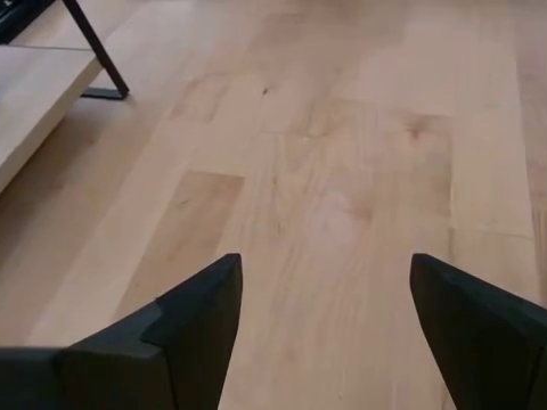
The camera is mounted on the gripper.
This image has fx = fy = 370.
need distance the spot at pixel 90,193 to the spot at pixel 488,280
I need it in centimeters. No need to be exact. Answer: About 27 cm apart.
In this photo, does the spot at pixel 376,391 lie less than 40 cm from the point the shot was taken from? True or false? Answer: true
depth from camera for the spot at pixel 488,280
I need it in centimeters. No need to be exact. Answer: The spot at pixel 488,280 sits about 20 cm away.
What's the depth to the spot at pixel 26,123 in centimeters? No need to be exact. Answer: Its depth is about 27 cm.
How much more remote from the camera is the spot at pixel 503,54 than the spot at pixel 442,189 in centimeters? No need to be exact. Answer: Looks like 6 cm.
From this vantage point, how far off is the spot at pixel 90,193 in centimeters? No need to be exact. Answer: Somewhere near 28 cm.
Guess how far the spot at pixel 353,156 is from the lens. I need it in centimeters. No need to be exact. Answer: Around 26 cm.
